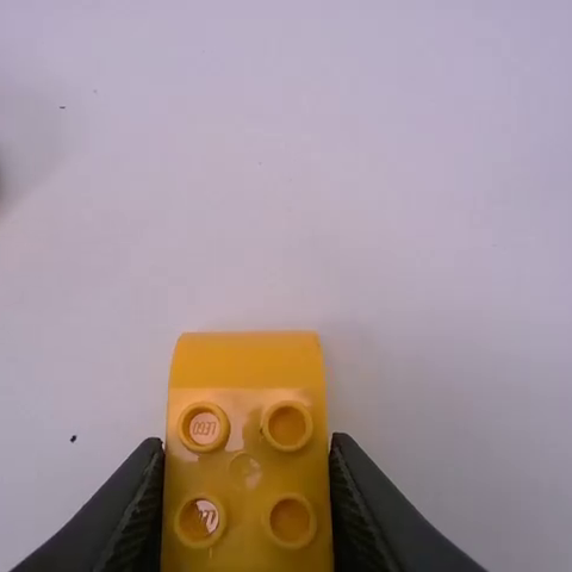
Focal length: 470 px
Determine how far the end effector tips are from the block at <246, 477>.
about 1 centimetre
